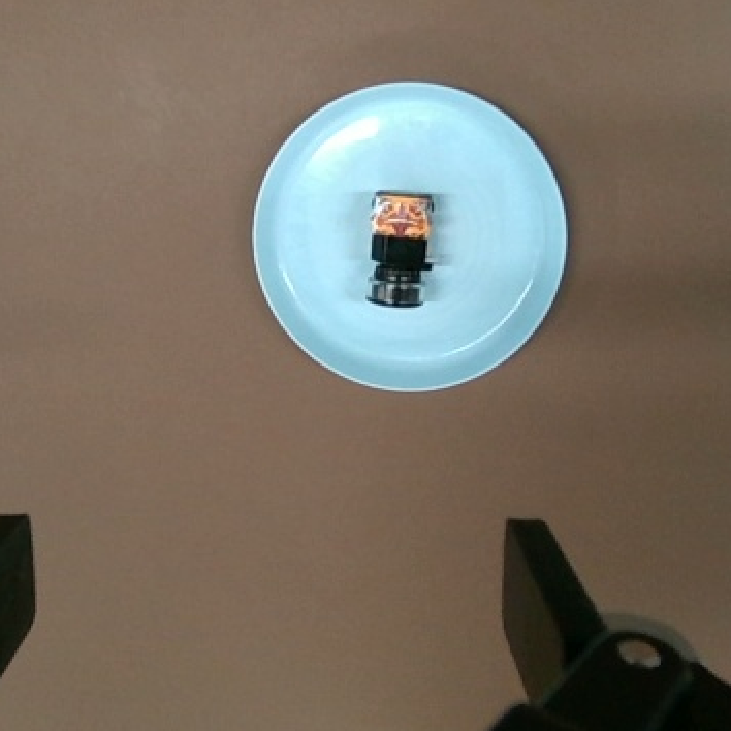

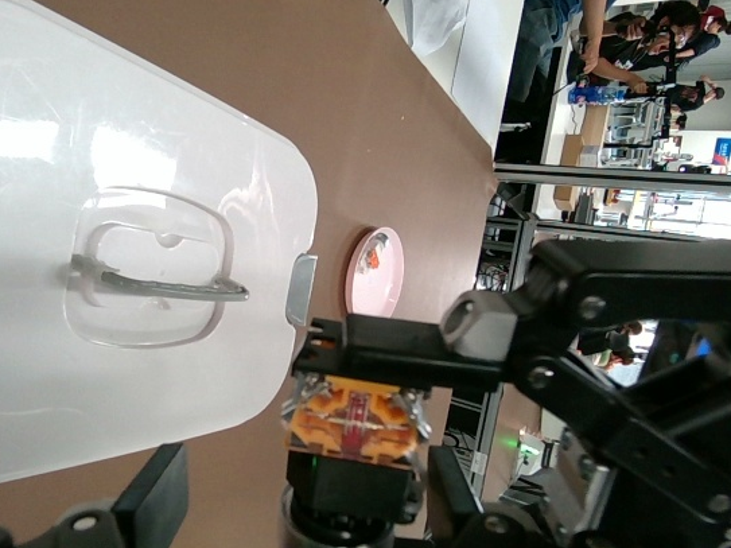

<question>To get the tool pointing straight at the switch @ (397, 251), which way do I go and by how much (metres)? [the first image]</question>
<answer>It needs 0.056 m to the right and 0.041 m up.</answer>
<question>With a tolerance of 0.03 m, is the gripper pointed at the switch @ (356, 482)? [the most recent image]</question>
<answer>Yep.</answer>
